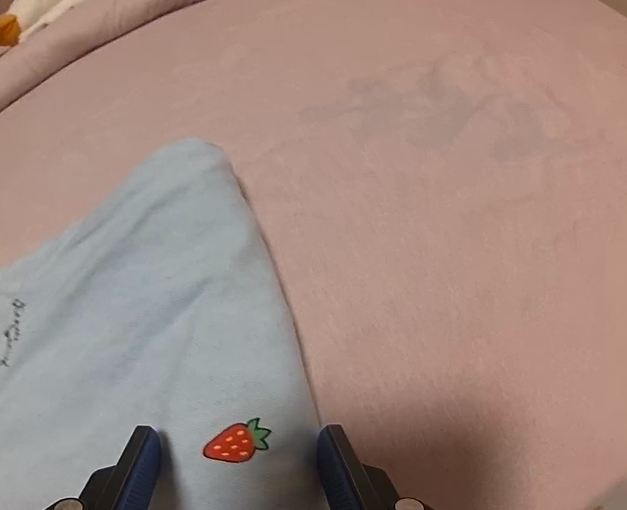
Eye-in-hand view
* **real distance the point at (383,372) to the point at (190,438):** 7.6 cm
* **farther object (the point at (190,438) | the point at (536,310)):** the point at (536,310)
* **straight-line distance the point at (303,290) to the point at (47,310):** 12.5 cm
